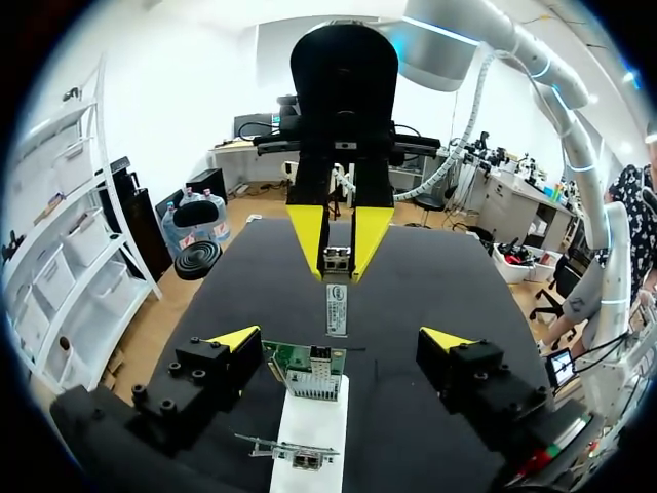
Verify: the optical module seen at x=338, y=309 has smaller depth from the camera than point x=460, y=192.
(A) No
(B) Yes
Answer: B
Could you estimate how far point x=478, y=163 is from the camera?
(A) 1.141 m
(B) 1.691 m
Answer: B
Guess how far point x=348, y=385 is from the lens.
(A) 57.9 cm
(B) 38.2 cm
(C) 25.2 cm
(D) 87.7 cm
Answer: C
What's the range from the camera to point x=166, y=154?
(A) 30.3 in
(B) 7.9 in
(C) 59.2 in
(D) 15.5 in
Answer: C
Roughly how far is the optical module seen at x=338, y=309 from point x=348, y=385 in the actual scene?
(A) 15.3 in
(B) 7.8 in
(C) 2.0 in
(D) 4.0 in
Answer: B
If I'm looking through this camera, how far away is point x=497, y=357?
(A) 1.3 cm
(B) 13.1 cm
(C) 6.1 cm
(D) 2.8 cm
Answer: C
